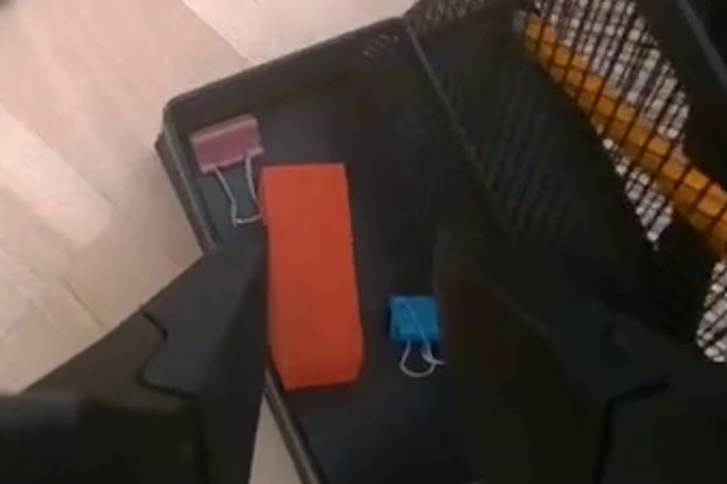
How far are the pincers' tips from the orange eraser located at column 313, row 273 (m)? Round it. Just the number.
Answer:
0.04
